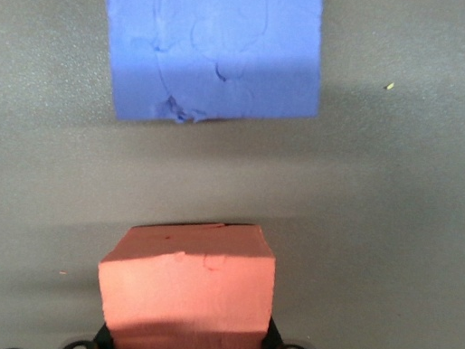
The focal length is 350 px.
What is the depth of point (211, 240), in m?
0.14
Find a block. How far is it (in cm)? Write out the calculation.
Location: (187, 288)
Edges: (105, 318), (269, 318)
Span in the image = 269 - 105 = 164 px
Actual span: about 5.6 cm
Depth = focal length * actual span / span in the image = 350 * 5.6 / 164 = 12.0 cm
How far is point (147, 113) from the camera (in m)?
0.10
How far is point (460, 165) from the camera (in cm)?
17.2
